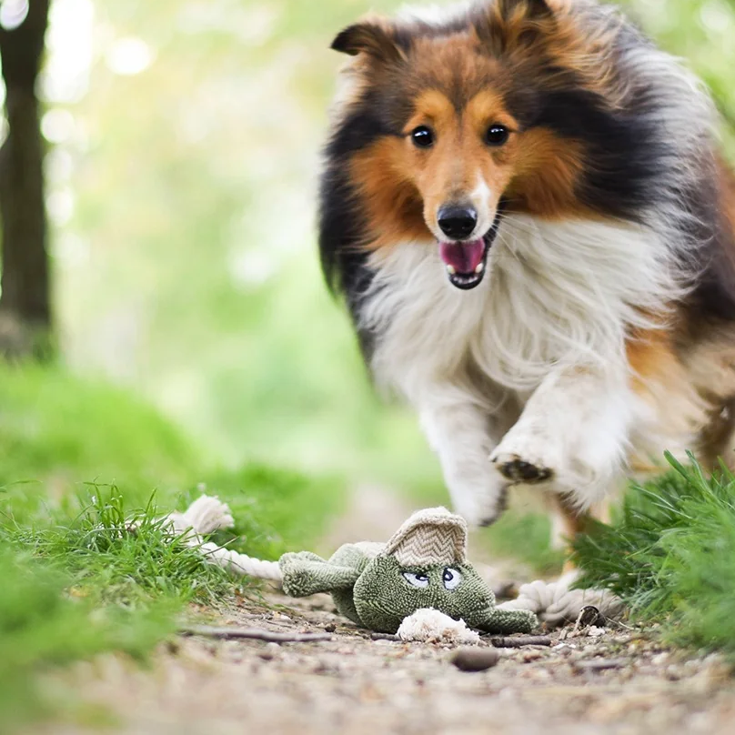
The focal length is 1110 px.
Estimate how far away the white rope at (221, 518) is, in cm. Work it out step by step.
Edge pixels: (187, 508), (280, 582)
True span ~ 37.8 cm
Span in pixels = sqrt((280 - 187)**2 + (582 - 508)**2) = 119 px
Depth = focal length * true span / span in pixels = 1110 * 37.8 / 119 = 352.6 cm
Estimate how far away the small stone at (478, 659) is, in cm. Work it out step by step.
Edge pixels: (450, 658), (499, 658)
True span ~ 11.7 cm
Span in pixels = 499 - 450 = 49 px
Depth = focal length * true span / span in pixels = 1110 * 11.7 / 49 = 265.0 cm
